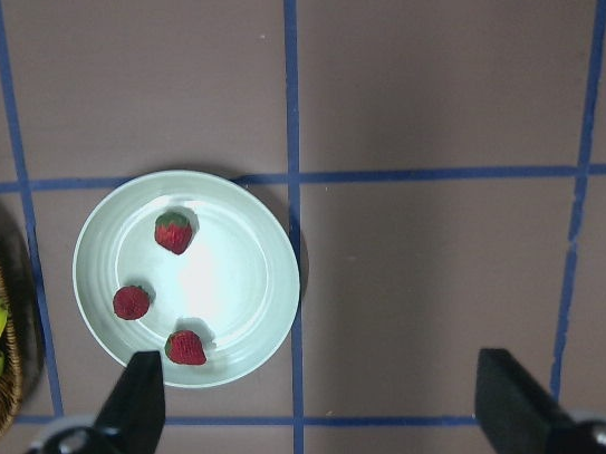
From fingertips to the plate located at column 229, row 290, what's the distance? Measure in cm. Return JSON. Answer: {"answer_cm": 31.2}
